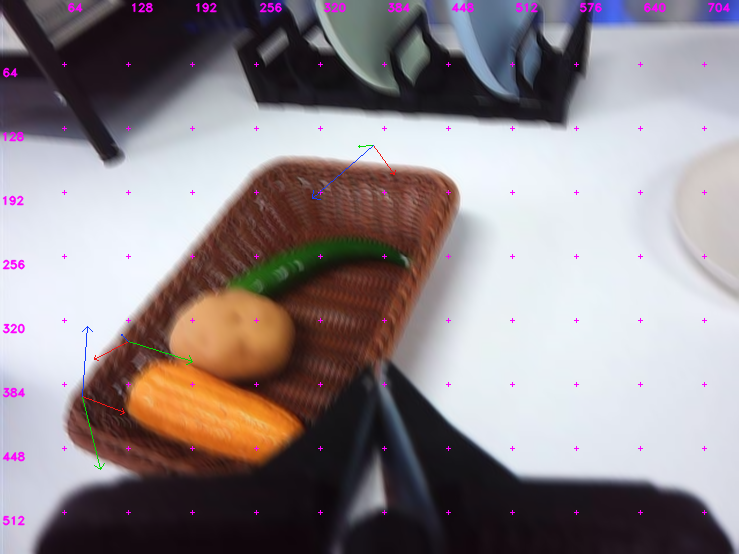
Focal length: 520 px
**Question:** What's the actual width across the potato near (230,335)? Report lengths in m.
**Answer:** Approximately 0.081 m.

